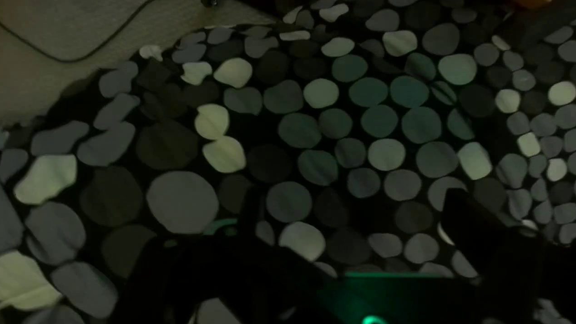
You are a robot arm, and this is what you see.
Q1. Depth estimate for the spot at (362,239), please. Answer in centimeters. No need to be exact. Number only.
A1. 41

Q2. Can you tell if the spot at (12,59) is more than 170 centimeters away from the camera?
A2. no

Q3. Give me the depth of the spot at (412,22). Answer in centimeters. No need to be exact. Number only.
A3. 43

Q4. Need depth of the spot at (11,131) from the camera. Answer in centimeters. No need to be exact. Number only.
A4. 52

